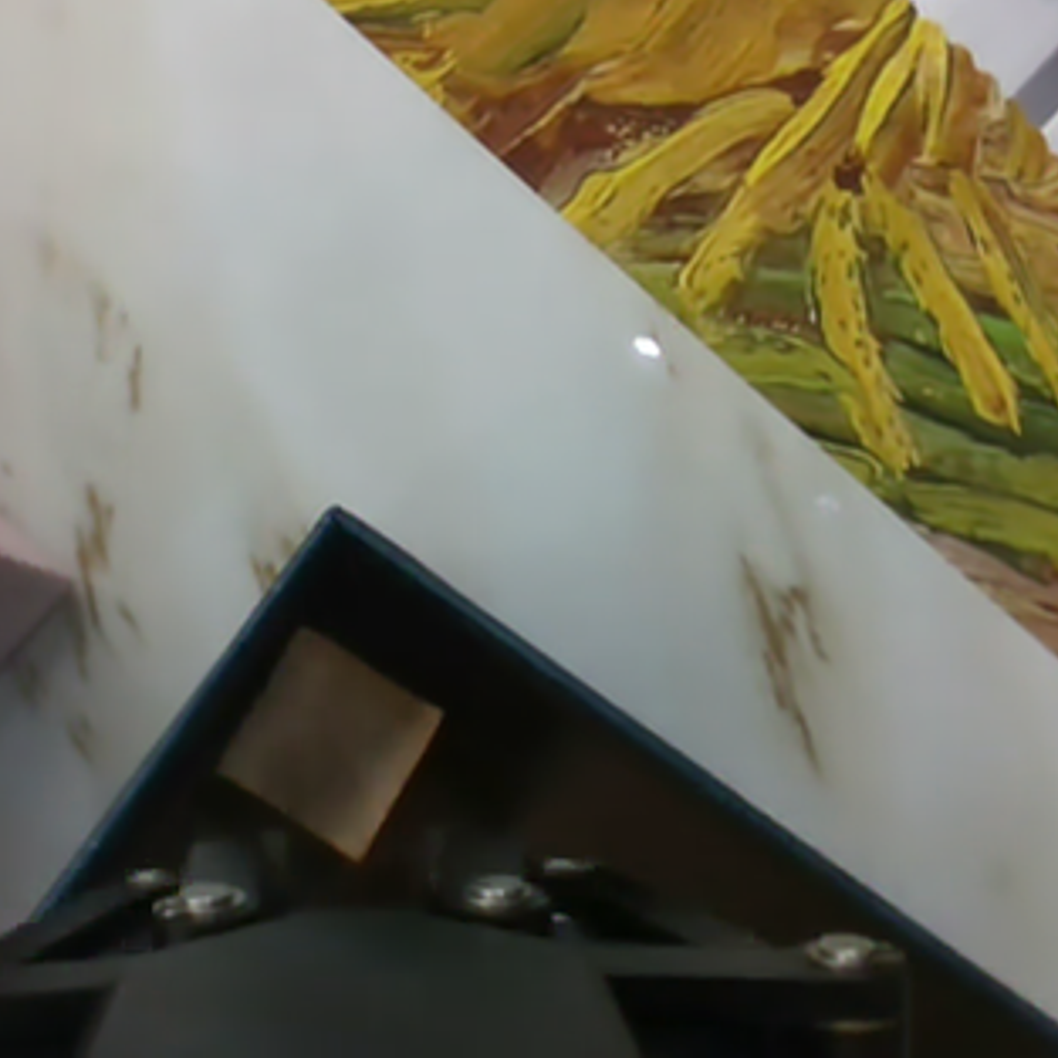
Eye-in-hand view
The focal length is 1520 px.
Prompt: What depth would a depth sensor at the camera report for the navy box seen at column 512, row 741? Tell me briefly. Not visible? Then just say "NOT_FOUND".
Response: Around 11.8 inches.

Prompt: Does the small wooden cube fit in 0.7 inches of space side to side? Not visible? Then just say "NOT_FOUND".
Response: No

